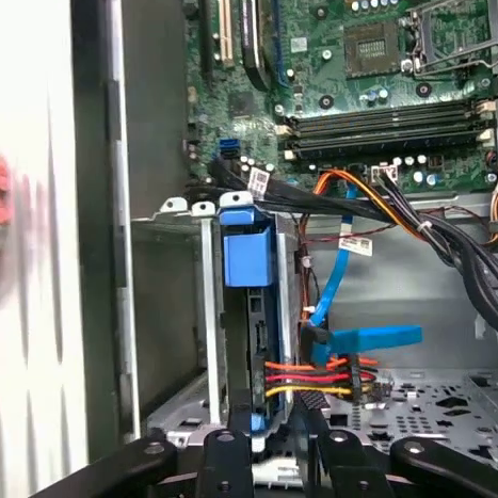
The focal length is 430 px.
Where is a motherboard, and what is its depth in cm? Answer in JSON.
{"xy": [364, 81], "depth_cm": 33.9}
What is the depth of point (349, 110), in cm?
34.1
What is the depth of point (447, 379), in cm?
33.5
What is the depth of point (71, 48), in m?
0.221
